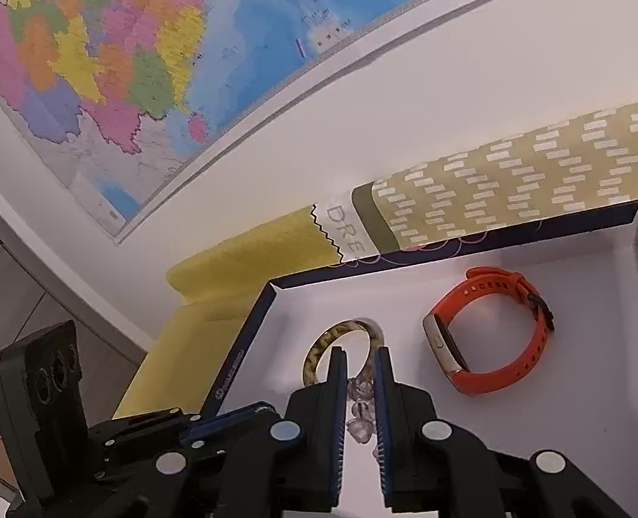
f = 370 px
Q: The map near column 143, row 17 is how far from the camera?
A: 10.6 in
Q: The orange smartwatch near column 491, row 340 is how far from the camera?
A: 6.9 in
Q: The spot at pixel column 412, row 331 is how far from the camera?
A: 8.7 in
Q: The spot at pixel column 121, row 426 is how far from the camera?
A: 7.9 in
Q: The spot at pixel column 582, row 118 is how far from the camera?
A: 7.1 in
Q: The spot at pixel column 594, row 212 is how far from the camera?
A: 5.7 in
